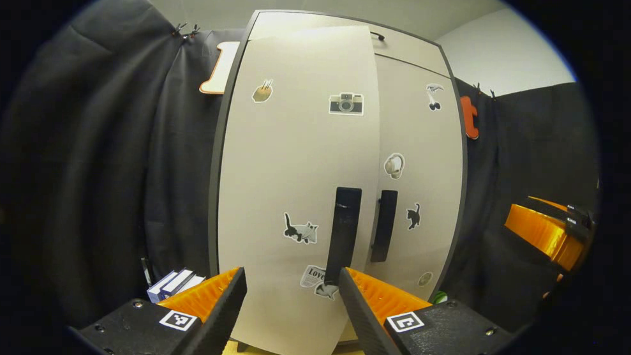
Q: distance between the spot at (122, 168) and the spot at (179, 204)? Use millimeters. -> Around 324 mm.
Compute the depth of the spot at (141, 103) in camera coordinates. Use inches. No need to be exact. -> Looks like 21 in.
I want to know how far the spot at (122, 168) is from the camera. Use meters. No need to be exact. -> That's 0.49 m.
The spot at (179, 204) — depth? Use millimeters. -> About 738 mm.
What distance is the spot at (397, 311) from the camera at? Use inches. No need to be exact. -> I'd estimate 3 in.
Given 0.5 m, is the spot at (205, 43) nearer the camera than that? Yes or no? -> No.
